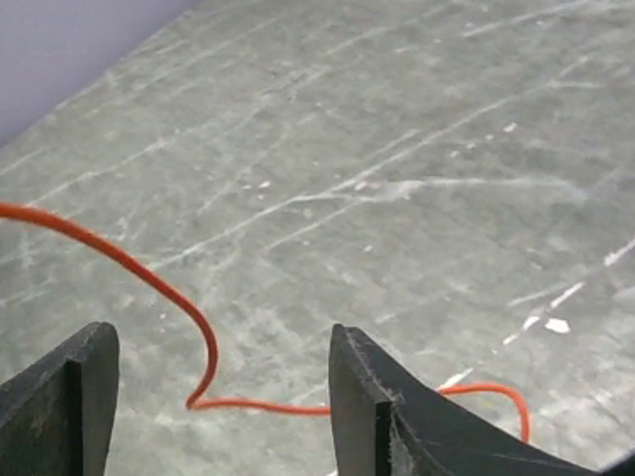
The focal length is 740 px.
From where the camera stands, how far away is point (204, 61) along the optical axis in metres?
0.601

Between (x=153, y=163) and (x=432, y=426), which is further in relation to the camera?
(x=153, y=163)

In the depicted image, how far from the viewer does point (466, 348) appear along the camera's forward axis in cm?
31.0

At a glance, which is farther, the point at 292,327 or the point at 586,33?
the point at 586,33

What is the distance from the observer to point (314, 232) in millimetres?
399

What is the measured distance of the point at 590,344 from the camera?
289 millimetres

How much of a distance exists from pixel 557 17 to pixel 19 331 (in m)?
0.378

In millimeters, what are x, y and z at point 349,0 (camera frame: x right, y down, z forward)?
(23, -179, 563)

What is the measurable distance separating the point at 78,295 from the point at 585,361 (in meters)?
0.302

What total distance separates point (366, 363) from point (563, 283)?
0.703ft

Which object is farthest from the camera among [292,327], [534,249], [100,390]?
[292,327]

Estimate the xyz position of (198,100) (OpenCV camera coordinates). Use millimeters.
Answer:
(-92, -105, 559)

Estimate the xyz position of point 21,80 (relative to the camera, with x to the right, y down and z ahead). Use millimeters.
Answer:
(-280, -149, 672)

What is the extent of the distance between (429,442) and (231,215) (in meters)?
0.363

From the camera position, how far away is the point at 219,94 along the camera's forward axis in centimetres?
55.0

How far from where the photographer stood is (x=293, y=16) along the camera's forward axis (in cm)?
58.5

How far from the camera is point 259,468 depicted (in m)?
0.311

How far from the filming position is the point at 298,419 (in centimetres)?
31.9

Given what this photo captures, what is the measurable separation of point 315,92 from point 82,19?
0.302 metres

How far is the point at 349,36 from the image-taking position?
525 millimetres

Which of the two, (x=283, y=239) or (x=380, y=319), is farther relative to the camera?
(x=283, y=239)

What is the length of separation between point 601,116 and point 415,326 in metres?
0.141

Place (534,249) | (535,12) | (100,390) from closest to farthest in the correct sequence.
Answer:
(100,390) → (534,249) → (535,12)
